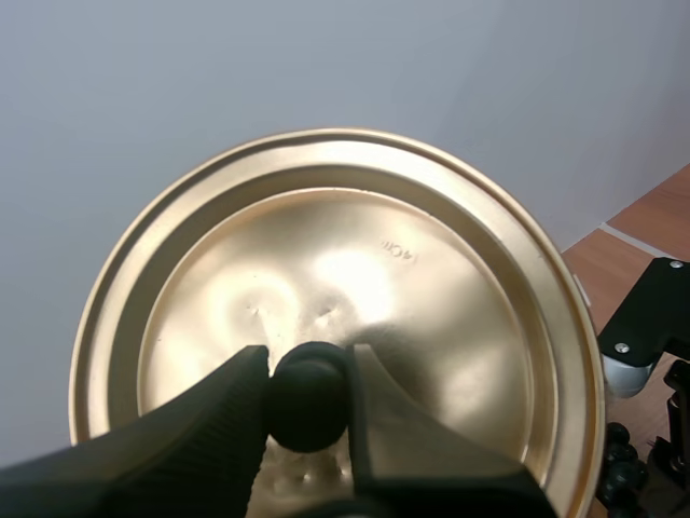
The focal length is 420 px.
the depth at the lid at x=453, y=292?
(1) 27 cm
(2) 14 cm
(2) 14 cm
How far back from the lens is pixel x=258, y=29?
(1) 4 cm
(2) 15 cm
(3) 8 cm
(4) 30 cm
(4) 30 cm
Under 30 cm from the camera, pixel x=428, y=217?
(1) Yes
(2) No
(1) Yes
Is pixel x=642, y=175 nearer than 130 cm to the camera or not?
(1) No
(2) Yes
(2) Yes
